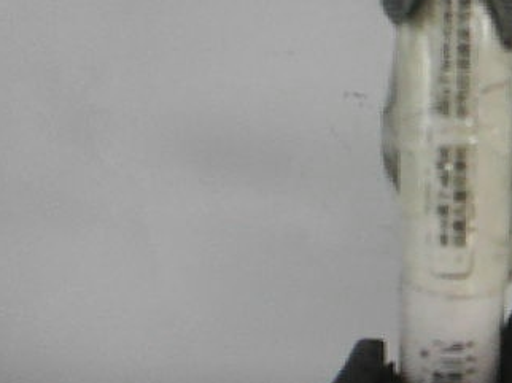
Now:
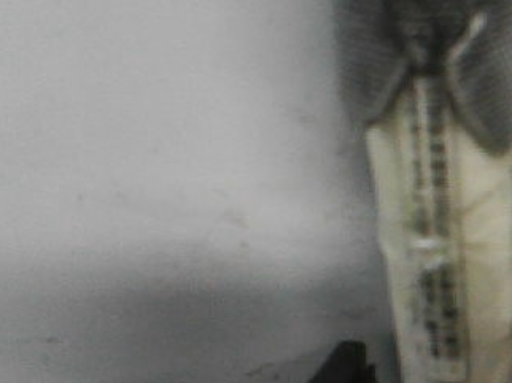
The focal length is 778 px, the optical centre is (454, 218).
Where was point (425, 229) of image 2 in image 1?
moved
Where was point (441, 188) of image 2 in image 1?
moved
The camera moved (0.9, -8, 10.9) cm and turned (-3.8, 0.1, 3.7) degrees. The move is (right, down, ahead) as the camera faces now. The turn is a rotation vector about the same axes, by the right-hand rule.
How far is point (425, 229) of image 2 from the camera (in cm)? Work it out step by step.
Match in image 1: it moved, so can't triangulate
Estimated depth: about 9.1 cm
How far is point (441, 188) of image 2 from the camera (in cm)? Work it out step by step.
Match in image 1: it moved, so can't triangulate
Estimated depth: about 8.8 cm
